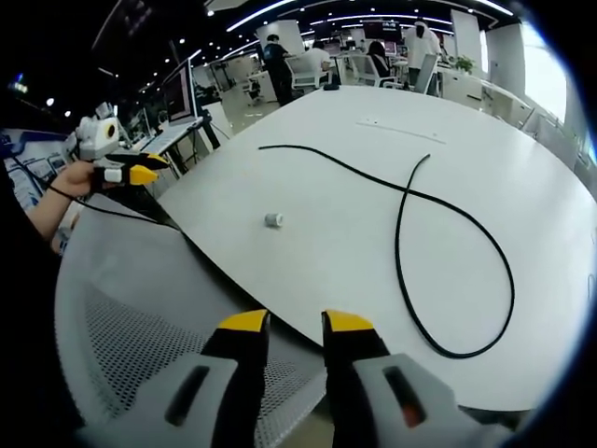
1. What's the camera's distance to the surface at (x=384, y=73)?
The depth is 1.852m.
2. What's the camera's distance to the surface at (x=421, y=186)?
The depth is 0.338m.
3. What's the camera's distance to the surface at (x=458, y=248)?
The depth is 0.239m.
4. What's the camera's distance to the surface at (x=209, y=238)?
The depth is 0.376m.
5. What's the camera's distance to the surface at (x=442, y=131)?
The depth is 0.467m.
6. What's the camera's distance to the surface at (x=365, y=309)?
The depth is 0.229m.
